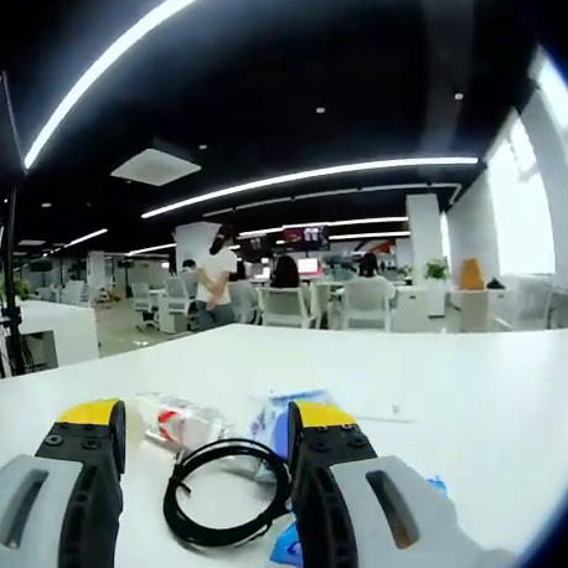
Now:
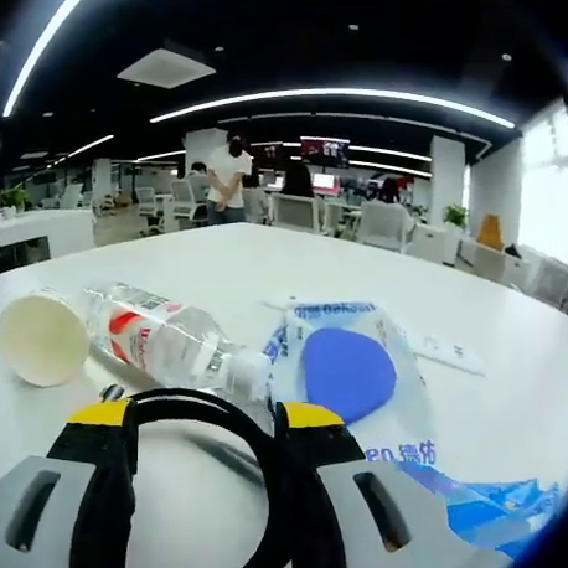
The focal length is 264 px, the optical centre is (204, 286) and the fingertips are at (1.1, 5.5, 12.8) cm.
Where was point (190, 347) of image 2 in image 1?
[207, 428]
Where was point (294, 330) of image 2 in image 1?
[269, 413]
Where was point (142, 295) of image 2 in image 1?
[174, 400]
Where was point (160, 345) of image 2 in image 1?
[191, 428]
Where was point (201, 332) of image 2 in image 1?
[213, 419]
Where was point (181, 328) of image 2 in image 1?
[202, 418]
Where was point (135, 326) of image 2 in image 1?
[175, 418]
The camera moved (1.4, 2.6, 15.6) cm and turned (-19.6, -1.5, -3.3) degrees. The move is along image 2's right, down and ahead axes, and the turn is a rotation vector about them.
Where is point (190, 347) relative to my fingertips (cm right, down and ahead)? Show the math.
Same point in image 1: (207, 428)
Lens distortion: too large to triangulate
Depth by eye: about 16.7 cm
Right of the camera = (x - centre x) * depth / focal length = (190 - 204) * 16.7 / 264 = -0.9 cm
Down from the camera = (y - centre y) * depth / focal length = (347 - 286) * 16.7 / 264 = 3.9 cm
Offset = (right, down, depth) - fingertips = (-0.9, 3.9, 16.7) - (1.1, 5.5, 12.8) = (-2.0, -1.6, 3.9) cm
Between the fingers? no
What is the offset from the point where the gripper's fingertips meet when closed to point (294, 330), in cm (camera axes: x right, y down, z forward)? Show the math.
Same point in image 1: (269, 413)
Lens distortion: too large to triangulate
Depth by eye: about 24.2 cm
Right of the camera: about 8.7 cm
Down from the camera: about 4.3 cm
Offset = (right, down, depth) - fingertips = (8.7, 4.3, 24.2) - (1.1, 5.5, 12.8) = (7.6, -1.2, 11.4) cm
Between the fingers? no
